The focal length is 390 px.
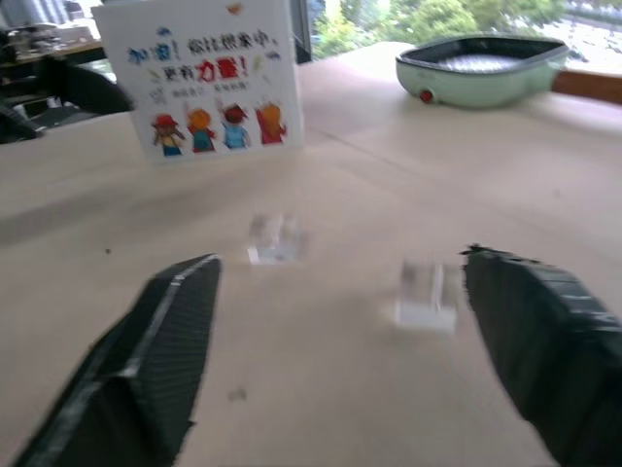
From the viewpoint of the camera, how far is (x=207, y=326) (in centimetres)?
8.6

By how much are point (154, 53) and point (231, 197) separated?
15.5 centimetres

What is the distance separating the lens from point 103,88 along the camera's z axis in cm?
27.9

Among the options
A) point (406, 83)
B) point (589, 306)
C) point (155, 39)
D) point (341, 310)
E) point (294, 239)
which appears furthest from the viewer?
point (406, 83)

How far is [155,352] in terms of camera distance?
2.51 inches

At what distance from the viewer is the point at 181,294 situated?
76mm

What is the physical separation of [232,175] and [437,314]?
0.239 m

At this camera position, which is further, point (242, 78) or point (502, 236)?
point (242, 78)

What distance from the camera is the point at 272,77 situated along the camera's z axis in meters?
0.350

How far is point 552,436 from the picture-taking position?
0.221 ft

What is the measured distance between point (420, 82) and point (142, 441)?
47.2 cm

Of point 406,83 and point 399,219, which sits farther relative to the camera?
point 406,83

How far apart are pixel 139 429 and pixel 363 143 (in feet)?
1.199

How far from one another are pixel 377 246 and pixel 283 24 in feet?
0.700

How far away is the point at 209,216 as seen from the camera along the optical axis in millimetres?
312

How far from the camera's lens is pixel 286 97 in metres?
0.359

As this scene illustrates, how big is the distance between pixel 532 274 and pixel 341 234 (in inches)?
7.56

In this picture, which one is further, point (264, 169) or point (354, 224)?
point (264, 169)

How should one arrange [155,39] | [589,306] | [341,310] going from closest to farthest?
[589,306] → [341,310] → [155,39]

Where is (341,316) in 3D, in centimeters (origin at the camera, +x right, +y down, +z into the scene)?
(2.0, 4.4, 20.6)

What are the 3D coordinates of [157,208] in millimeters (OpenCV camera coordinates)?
(-128, -21, 335)

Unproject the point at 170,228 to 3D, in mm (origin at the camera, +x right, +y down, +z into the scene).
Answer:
(-106, -4, 305)

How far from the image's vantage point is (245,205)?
0.318 metres
